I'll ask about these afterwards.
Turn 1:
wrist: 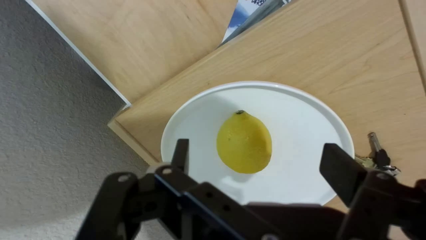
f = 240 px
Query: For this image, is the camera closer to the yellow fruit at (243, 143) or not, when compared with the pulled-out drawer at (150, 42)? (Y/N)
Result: Y.
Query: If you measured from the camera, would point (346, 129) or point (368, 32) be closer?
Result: Weighing point (346, 129) against point (368, 32) for camera distance, the nearer is point (368, 32).
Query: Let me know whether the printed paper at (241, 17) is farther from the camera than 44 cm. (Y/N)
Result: N.
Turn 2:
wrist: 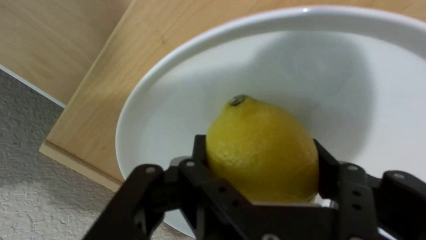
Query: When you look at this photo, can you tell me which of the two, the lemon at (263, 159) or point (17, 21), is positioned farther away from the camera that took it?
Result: Looking at the lemon at (263, 159) and point (17, 21), the one further back is point (17, 21).
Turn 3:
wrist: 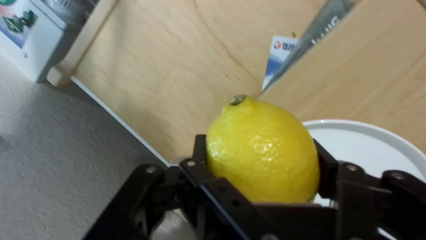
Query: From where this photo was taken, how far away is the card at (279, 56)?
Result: The card at (279, 56) appears at a camera distance of 30.4 cm.
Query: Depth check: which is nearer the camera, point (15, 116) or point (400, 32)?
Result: Of point (15, 116) and point (400, 32), the shallower in depth is point (400, 32).
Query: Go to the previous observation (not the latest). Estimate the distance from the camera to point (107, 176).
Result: The estimated depth of point (107, 176) from the camera is 24.8 cm.
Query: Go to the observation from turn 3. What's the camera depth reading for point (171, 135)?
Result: Judging by eye, point (171, 135) is 37.0 cm from the camera.
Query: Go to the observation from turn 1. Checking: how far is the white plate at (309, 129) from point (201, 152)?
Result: A string stretched from the white plate at (309, 129) to point (201, 152) would measure 15.5 cm.
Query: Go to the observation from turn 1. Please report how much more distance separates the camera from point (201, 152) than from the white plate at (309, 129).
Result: With the white plate at (309, 129) set to zero depth, point (201, 152) sits at 5.6 cm.
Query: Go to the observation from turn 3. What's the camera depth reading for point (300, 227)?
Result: Judging by eye, point (300, 227) is 8.5 cm from the camera.
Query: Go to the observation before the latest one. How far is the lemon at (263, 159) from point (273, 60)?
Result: Straight-line distance, the lemon at (263, 159) to point (273, 60): 5.8 cm.
